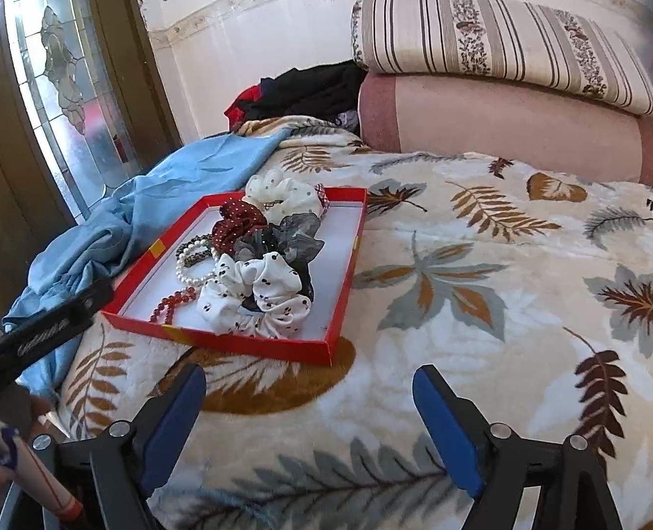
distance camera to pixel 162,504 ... 0.143 metres.
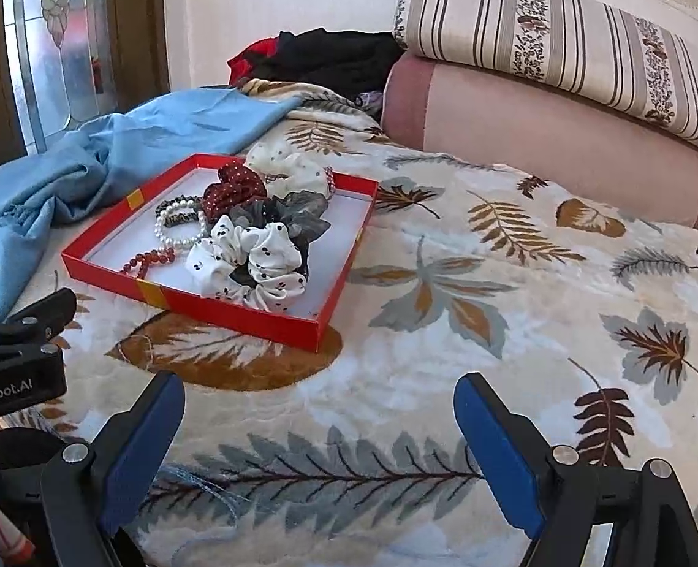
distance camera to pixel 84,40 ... 0.735 metres.
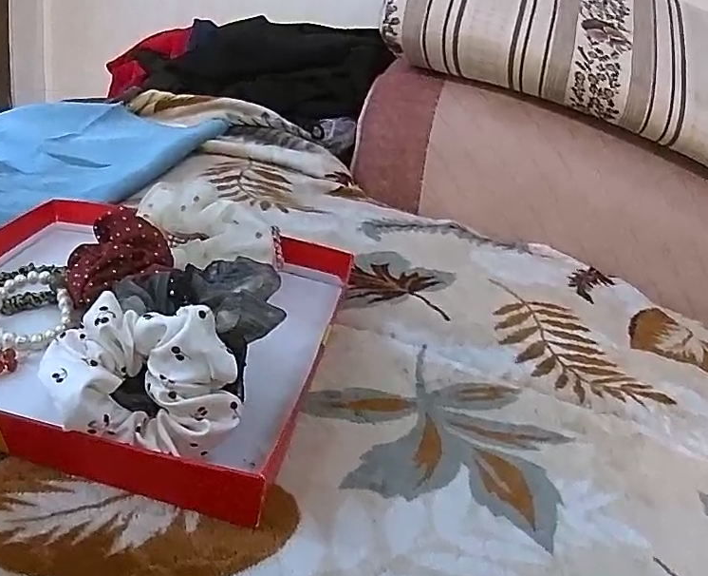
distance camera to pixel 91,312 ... 0.233 metres.
